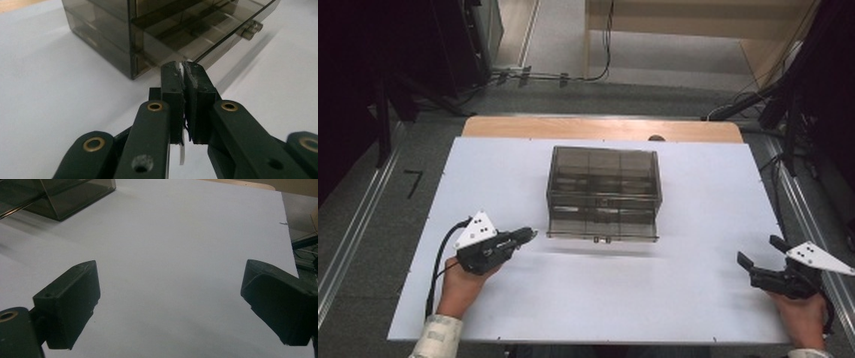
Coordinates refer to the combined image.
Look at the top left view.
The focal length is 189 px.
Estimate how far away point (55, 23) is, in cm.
27.6
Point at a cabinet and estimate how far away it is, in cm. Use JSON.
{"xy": [102, 9], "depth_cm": 17.6}
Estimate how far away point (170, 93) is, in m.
0.077
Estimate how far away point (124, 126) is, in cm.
16.8
